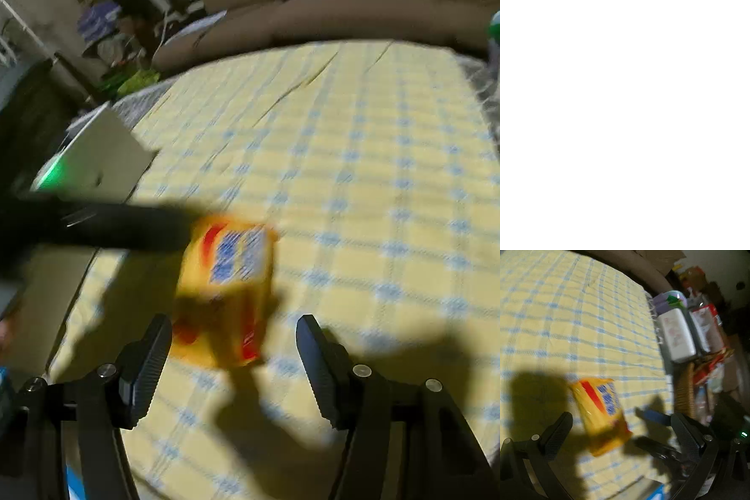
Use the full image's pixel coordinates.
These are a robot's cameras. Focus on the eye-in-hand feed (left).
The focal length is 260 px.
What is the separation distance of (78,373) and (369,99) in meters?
0.406

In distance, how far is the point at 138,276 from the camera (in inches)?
8.66

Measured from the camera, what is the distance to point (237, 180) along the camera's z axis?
0.758 ft

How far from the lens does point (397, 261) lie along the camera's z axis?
0.481ft

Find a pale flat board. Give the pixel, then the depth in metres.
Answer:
(97, 165), 0.244 metres

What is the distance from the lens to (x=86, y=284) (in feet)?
0.803

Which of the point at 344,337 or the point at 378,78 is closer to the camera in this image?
the point at 344,337

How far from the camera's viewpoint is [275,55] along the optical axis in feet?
1.170

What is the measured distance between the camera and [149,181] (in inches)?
11.37

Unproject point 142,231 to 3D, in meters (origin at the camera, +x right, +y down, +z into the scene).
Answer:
(-0.036, -0.006, 0.082)

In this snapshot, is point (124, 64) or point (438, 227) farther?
point (124, 64)

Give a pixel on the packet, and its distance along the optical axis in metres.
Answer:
[229,285], 0.157 metres

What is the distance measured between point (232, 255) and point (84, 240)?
0.105 m

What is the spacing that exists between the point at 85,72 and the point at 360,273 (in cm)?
218.8

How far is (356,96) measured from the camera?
0.235 metres

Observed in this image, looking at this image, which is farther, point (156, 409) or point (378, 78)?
point (378, 78)

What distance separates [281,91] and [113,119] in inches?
8.13

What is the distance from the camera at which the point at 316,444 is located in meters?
0.112

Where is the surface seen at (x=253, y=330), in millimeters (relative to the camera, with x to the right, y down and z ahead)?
(2, 46, 147)
